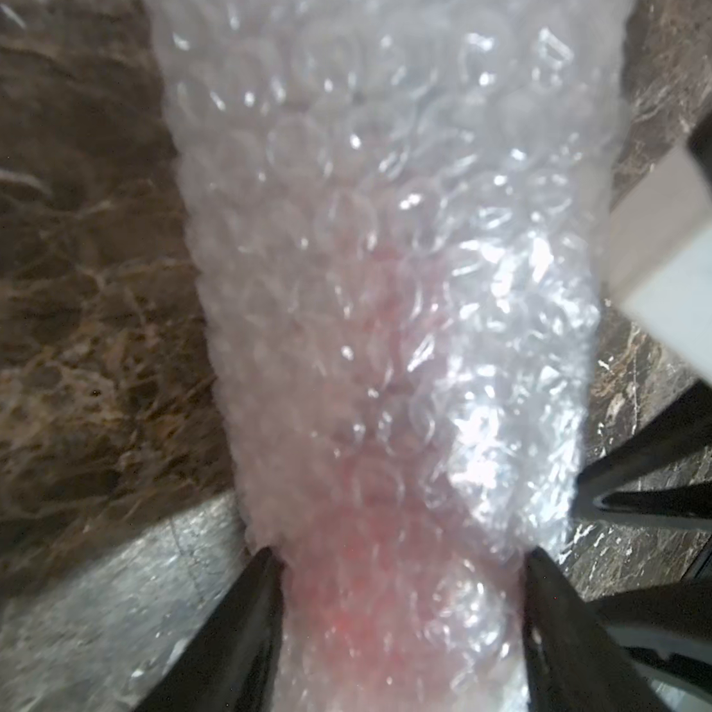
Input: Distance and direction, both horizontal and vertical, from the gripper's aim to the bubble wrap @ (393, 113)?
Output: 0.001 m to the left; 0.086 m up
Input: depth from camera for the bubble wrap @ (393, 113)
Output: 0.062 m
